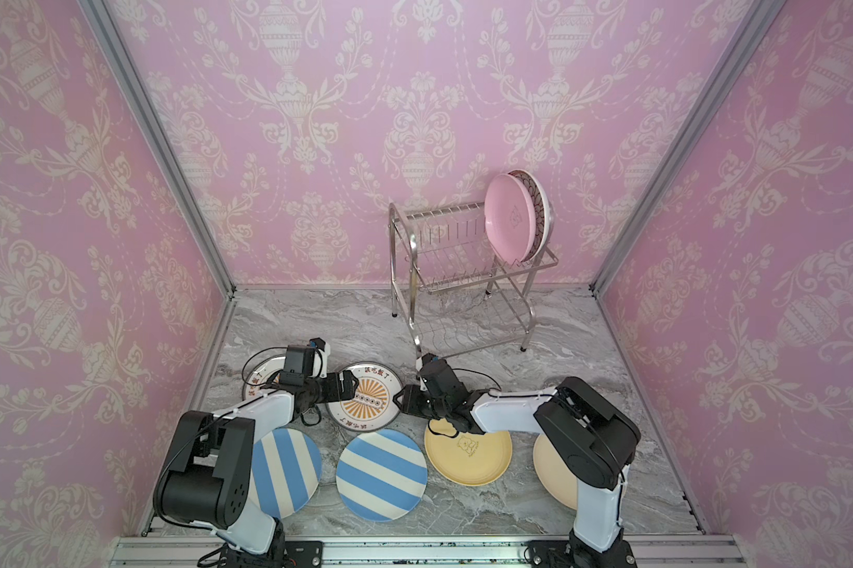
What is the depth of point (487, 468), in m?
0.862
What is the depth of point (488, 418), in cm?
67.7
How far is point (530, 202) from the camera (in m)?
0.772
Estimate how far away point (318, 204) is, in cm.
104.4
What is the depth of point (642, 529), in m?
0.794
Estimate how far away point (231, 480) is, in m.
0.467
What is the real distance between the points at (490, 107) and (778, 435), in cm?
84.0
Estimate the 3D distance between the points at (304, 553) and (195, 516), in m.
0.381
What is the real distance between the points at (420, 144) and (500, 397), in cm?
61.7
